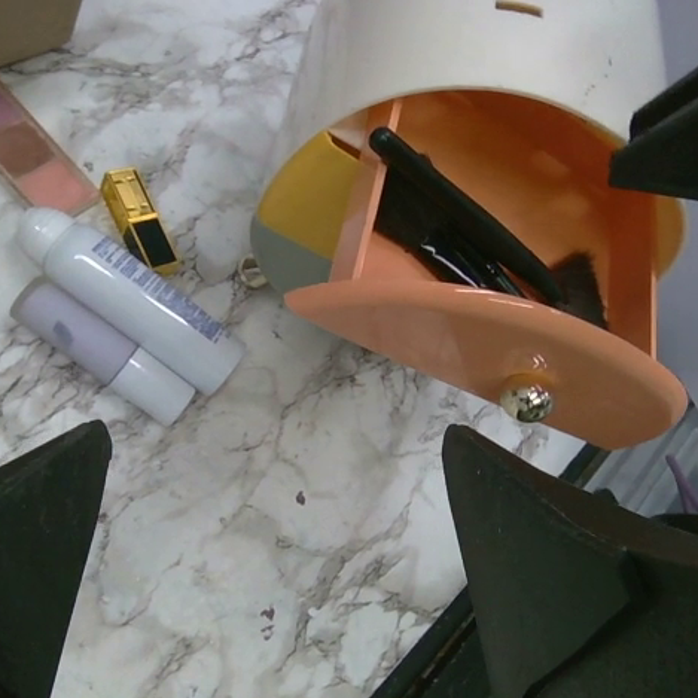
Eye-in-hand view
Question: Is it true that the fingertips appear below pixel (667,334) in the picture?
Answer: Yes.

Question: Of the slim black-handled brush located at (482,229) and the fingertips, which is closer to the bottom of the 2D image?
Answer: The fingertips are closer to the bottom edge than the slim black-handled brush located at (482,229).

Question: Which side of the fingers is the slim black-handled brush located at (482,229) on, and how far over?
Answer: Around 9.2 centimetres right.

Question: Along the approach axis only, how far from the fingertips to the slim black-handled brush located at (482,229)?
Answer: 14.2 centimetres or so.

